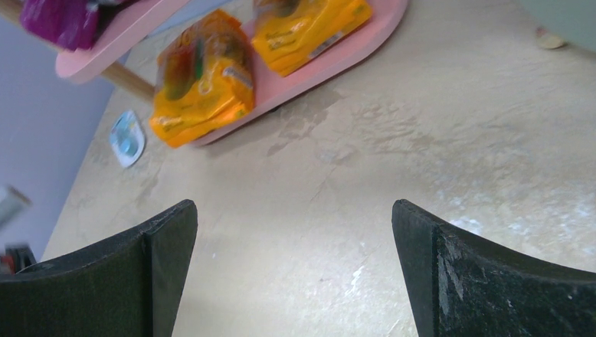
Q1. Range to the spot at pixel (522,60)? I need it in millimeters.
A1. 295 mm

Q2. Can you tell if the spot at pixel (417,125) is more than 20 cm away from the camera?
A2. yes

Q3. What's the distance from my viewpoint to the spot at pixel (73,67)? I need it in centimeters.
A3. 35.6 cm

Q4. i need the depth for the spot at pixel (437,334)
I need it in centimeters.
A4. 10.2 cm

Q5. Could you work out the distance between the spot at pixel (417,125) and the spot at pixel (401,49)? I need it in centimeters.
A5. 10.3 cm

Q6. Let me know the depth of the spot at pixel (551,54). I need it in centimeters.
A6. 28.3 cm

